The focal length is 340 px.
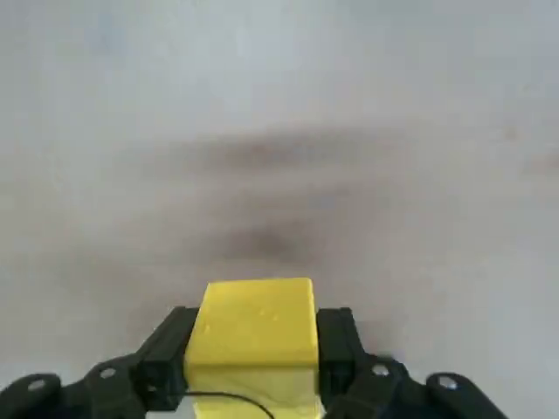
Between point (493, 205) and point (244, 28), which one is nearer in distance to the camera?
point (244, 28)

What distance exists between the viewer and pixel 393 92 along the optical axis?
11.57 inches

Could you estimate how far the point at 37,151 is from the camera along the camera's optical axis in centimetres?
28.5

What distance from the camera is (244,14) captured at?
0.866 ft

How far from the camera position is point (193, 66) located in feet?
0.897

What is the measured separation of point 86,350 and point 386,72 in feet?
1.335

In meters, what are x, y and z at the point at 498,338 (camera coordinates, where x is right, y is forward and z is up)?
(0.259, 0.401, -0.150)

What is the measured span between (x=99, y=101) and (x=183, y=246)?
0.476 ft

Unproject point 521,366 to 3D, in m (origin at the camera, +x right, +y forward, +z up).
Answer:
(0.299, 0.420, -0.192)

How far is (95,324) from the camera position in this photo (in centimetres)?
34.7

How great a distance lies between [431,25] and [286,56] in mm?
124

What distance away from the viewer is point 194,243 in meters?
0.326

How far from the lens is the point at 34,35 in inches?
10.10

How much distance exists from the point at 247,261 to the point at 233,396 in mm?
223

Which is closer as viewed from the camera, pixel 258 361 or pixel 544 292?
pixel 258 361

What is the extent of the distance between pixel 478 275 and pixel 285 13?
1.071ft

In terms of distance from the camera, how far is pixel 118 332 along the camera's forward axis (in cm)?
35.3

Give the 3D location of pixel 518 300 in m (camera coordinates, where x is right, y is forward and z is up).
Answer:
(0.271, 0.384, -0.101)

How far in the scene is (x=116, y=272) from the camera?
0.330 m

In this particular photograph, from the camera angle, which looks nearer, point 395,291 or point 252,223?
point 252,223

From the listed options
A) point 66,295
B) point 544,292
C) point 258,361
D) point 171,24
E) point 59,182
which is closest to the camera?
point 258,361

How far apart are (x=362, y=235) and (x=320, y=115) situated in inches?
4.90

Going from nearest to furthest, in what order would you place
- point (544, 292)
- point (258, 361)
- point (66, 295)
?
point (258, 361)
point (66, 295)
point (544, 292)
